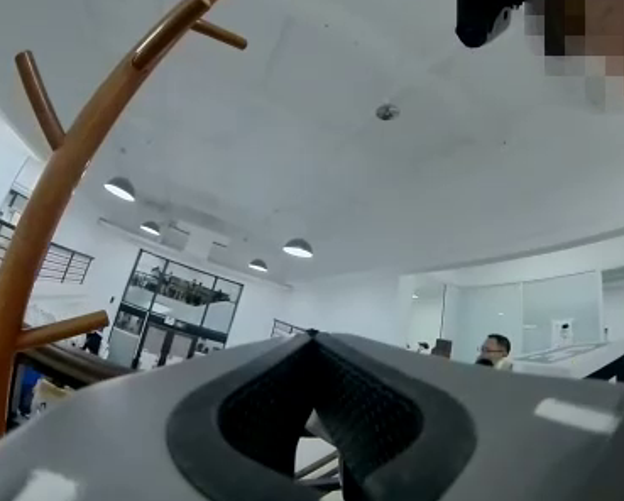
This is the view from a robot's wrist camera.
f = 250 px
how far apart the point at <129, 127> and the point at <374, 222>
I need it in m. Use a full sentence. The 3D distance between the point at <129, 127> and the point at <374, 222> comes to 4.76 meters.
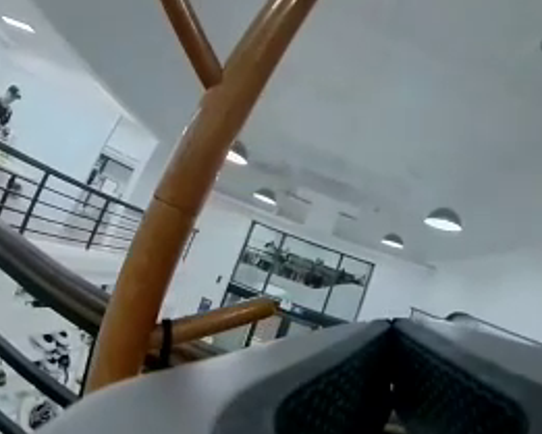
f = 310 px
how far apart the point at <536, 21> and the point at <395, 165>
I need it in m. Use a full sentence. The 3D distance between the point at <536, 21> and the point at <395, 165> comes to 3.28 meters.
